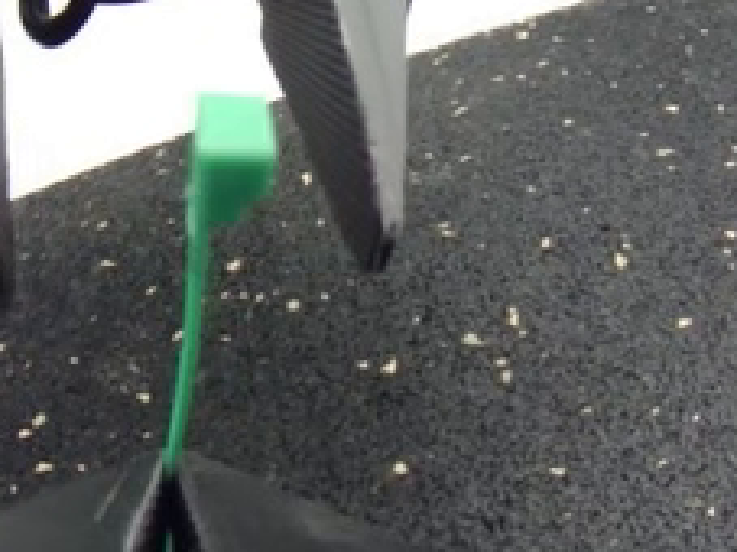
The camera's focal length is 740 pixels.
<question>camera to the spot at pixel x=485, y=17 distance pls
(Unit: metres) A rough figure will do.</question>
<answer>0.40 m.</answer>
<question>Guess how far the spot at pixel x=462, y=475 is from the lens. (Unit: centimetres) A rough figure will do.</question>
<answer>24 cm.</answer>
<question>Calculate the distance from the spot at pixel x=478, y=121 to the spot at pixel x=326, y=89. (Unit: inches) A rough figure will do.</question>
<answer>9 in.</answer>
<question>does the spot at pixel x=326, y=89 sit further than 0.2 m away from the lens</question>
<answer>No.</answer>
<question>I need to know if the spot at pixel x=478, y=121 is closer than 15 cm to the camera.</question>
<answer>No.</answer>
